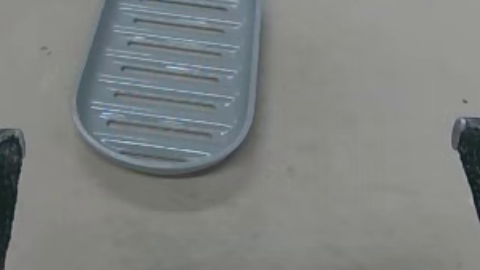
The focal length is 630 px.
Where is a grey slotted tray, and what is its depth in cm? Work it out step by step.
Position in the image: (166, 92)
Opposite edges: (93, 39), (255, 85)
Size in the image = sqrt((255 - 93)**2 + (85 - 39)**2) = 168 px
Actual size ~ 5.6 cm
Depth = focal length * actual size / size in the image = 630 * 5.6 / 168 = 21.0 cm
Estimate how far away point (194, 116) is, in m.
0.194
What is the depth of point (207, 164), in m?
0.178
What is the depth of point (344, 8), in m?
0.235
